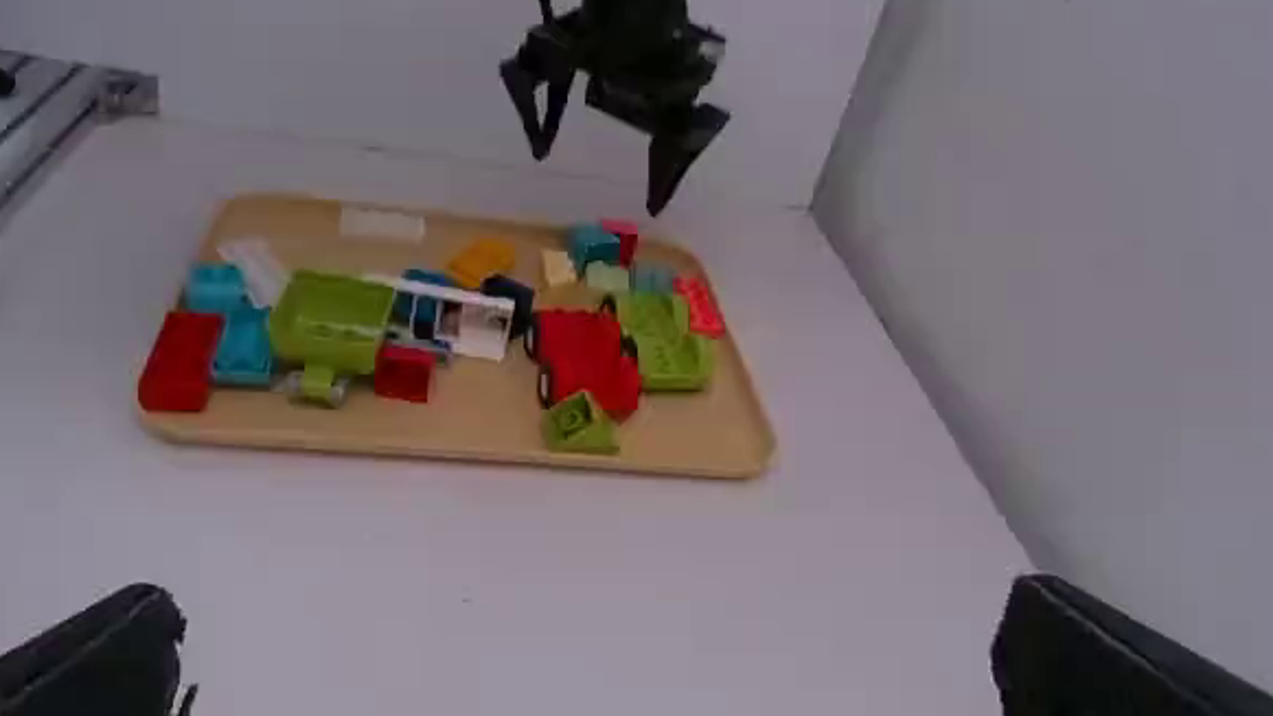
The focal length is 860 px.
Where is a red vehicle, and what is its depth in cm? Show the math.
Position in the image: (581, 353)
Edges: (540, 365), (636, 365)
Size in pixels = 636 - 540 = 96 px
Actual size: about 6.3 cm
Depth = focal length * actual size / size in pixels = 860 * 6.3 / 96 = 56.4 cm
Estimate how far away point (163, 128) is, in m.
0.742
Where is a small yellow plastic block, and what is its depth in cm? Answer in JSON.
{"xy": [485, 259], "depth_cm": 62.5}
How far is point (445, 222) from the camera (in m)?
0.695
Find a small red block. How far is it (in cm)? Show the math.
Position in the image: (174, 382)
Edges: (150, 356), (208, 367)
Size in pixels = sqrt((208 - 150)^2 + (367 - 356)^2) = 59 px
Actual size: about 3.2 cm
Depth = focal length * actual size / size in pixels = 860 * 3.2 / 59 = 46.6 cm
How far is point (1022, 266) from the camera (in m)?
0.600
